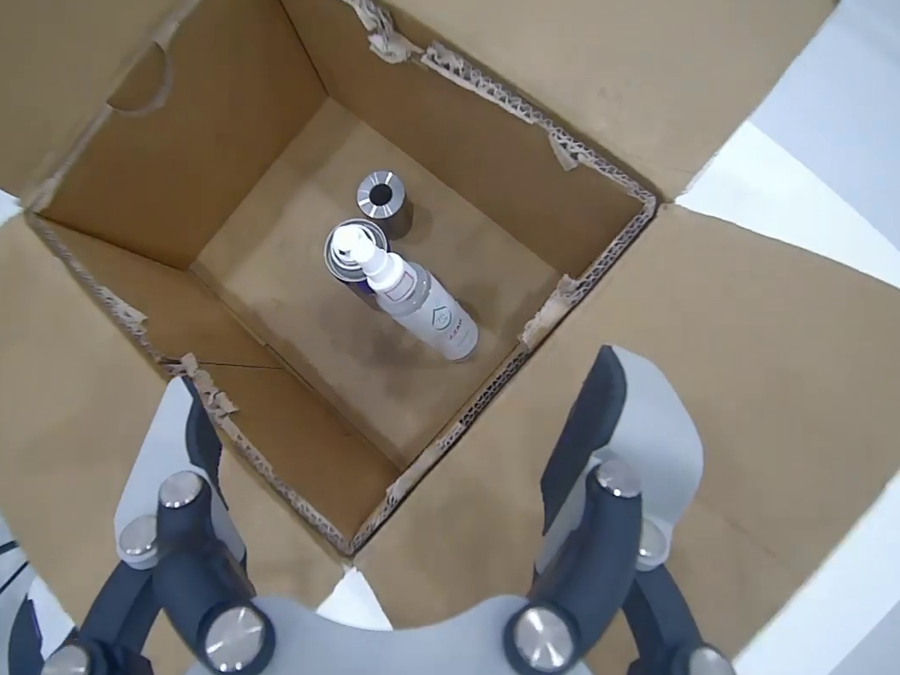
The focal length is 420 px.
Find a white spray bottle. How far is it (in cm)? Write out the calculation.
Pixel: (404, 287)
Endpoints: (386, 311), (422, 268)
Span in pixels = √((422 - 386)² + (311 - 268)²) = 56 px
Actual span ≈ 3.6 cm
Distance = focal length × actual span / span in pixels = 420 × 3.6 / 56 = 27.0 cm
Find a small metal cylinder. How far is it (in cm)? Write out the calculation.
Pixel: (381, 196)
Endpoints: (364, 179), (411, 226)
Span in pixels = √((411 - 364)² + (226 - 179)²) = 66 px
Actual span ≈ 5.5 cm
Distance = focal length × actual span / span in pixels = 420 × 5.5 / 66 = 35.0 cm
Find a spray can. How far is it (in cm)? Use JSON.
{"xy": [346, 264], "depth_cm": 27.3}
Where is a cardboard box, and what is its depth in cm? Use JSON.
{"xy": [186, 98], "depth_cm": 29.4}
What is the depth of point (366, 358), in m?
0.370
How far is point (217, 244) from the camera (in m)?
0.405
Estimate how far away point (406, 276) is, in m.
0.252
